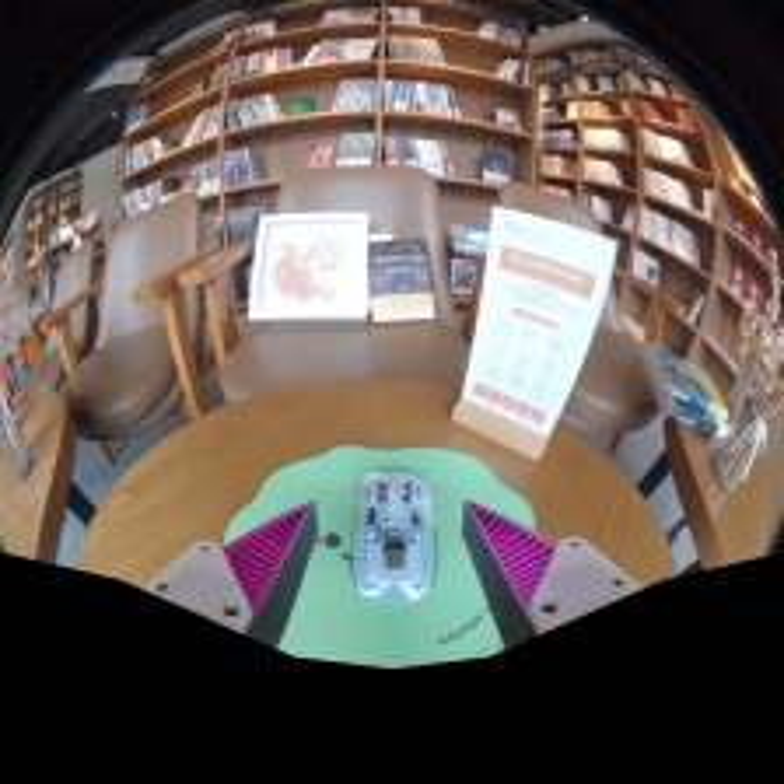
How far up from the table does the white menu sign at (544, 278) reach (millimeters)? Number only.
210
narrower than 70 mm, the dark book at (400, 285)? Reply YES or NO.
NO.
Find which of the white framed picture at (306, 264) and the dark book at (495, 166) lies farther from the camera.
dark book
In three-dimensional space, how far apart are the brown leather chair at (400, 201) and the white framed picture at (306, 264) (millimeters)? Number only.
313
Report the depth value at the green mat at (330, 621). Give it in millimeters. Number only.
160
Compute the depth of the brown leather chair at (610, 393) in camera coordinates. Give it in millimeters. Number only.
543
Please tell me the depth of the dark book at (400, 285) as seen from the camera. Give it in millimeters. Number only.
722
